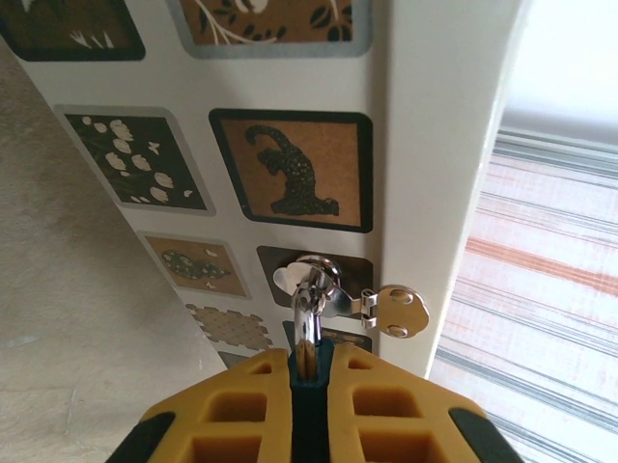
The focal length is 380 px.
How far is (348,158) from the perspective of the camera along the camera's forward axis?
0.063 metres

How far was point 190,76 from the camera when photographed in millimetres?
61

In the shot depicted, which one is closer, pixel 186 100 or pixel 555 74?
pixel 186 100

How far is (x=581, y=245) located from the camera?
0.700m

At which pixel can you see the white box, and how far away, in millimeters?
(425, 145), 57 millimeters

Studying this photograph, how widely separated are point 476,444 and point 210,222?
6.9cm

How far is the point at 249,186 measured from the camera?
7.7 cm

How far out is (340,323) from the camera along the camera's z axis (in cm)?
10.5

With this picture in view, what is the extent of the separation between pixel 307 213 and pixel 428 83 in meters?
0.035

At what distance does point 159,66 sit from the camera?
2.42 inches

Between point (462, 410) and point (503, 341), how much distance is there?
2.380 ft

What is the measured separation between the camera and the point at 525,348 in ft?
2.186

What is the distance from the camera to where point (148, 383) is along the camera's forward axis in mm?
188

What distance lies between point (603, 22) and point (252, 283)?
737 millimetres

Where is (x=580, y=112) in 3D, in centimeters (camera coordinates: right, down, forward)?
(53.9, -22.8, 72.8)

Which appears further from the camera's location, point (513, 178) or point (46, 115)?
point (513, 178)

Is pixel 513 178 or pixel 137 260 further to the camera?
pixel 513 178

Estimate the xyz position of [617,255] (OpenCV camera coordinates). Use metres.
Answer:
(0.568, 0.047, 0.677)
